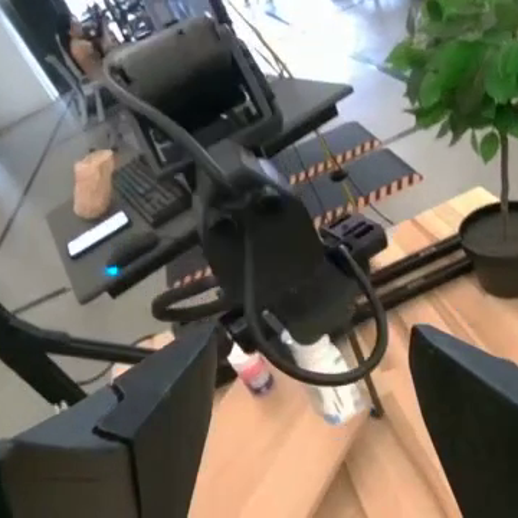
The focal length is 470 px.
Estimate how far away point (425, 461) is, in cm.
53.7
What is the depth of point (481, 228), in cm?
66.3
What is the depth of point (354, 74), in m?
3.993
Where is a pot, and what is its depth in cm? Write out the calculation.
Location: (508, 248)
Opposite edges: (488, 292), (516, 201)
Span in pixels = sqrt((516 - 488)**2 + (292 - 201)**2) = 95 px
Physical span ~ 13.4 cm
Distance from the camera = focal length * physical span / span in pixels = 470 * 13.4 / 95 = 66.3 cm
